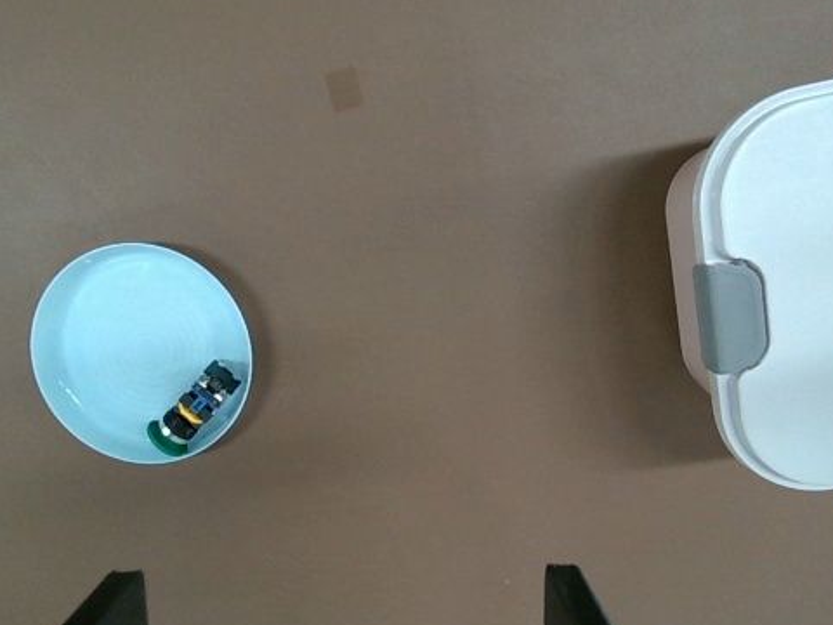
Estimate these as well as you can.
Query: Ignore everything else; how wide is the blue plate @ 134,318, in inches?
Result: 7.4 in wide.
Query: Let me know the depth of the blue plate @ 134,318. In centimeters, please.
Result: The blue plate @ 134,318 sits about 56.4 cm away.
